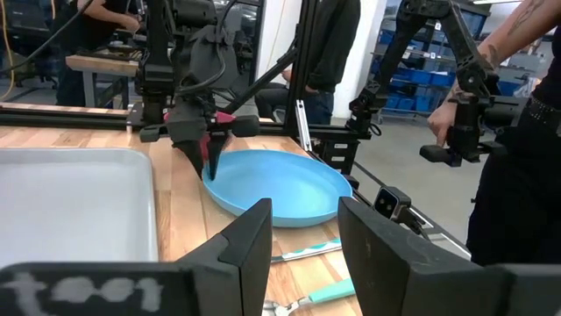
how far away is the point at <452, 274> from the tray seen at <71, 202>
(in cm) 46.5 cm
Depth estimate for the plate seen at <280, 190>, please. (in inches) 20.1 in
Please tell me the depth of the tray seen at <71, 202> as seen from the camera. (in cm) 38.5 cm
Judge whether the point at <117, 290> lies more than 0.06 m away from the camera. no
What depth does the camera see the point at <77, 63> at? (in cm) 177.4 cm
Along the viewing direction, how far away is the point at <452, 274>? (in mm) 48 mm
